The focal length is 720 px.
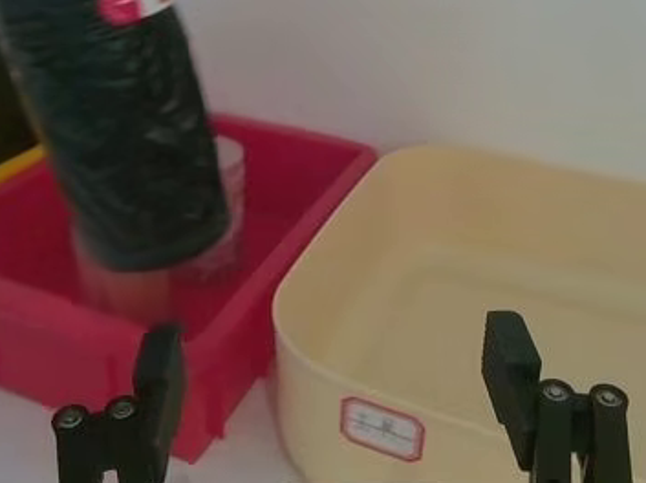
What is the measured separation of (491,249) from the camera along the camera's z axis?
478 millimetres

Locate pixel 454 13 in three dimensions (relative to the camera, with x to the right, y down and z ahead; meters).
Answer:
(0.080, -0.139, 0.431)

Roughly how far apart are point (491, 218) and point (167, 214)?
323 millimetres

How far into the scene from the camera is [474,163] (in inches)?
18.10

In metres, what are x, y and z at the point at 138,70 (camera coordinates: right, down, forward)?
(-0.044, -0.041, 0.167)

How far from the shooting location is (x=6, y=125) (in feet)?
1.63

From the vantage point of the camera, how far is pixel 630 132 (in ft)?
1.40

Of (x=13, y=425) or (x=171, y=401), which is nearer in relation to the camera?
(x=171, y=401)

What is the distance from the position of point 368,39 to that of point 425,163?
8.8 centimetres

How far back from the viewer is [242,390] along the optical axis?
14.09 inches

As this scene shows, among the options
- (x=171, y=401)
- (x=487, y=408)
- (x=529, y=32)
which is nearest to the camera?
(x=171, y=401)

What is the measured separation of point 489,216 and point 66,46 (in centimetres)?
35.3

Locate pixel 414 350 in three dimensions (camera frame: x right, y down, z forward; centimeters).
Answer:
(5.1, 6.1, 41.1)

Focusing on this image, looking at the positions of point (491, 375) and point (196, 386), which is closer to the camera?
point (491, 375)

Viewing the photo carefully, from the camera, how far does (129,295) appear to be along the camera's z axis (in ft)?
1.19

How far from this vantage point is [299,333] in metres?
0.35

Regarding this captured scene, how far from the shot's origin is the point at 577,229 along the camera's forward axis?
0.45 meters

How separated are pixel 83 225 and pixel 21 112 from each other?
35.1cm

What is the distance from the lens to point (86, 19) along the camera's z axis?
158 mm

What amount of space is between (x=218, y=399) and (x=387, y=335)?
0.414 ft

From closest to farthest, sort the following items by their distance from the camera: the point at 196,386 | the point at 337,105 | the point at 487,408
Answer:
the point at 196,386, the point at 487,408, the point at 337,105

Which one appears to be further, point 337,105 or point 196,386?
point 337,105

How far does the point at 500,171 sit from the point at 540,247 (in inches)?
2.23
